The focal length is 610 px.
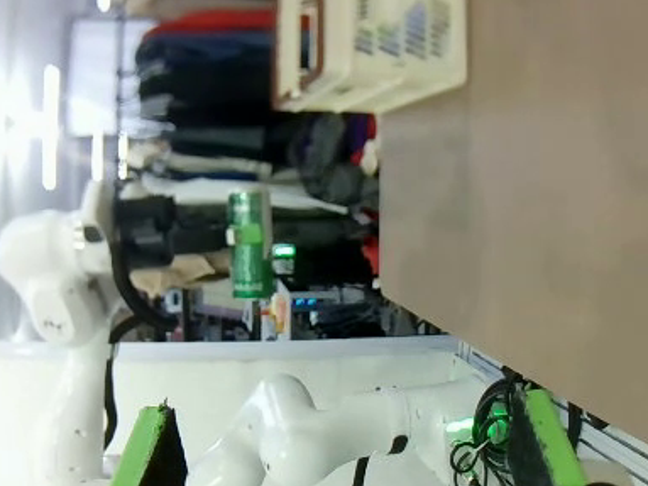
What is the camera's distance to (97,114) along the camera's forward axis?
370.0 centimetres

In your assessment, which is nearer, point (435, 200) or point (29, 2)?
point (435, 200)

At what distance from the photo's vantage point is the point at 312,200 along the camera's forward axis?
177.5 cm

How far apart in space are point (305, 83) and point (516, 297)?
40.3 cm

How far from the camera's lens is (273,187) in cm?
178.3

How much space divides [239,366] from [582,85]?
134.8cm

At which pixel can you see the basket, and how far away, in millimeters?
(374, 4), 717 millimeters

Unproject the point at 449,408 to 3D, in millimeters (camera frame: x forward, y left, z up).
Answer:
(910, -191, -255)

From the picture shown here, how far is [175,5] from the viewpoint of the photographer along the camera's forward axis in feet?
6.504

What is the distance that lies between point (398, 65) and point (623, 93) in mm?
325

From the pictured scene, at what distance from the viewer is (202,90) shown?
68.72 inches

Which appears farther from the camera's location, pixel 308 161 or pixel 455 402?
pixel 308 161

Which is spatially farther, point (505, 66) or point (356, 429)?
point (356, 429)

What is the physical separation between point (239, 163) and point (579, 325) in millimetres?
1398

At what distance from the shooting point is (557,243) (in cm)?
58.3

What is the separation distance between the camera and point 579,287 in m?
0.547

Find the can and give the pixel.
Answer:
(247,244)

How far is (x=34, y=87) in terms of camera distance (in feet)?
10.708

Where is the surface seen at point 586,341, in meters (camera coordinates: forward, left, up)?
(0.534, -0.244, -0.093)
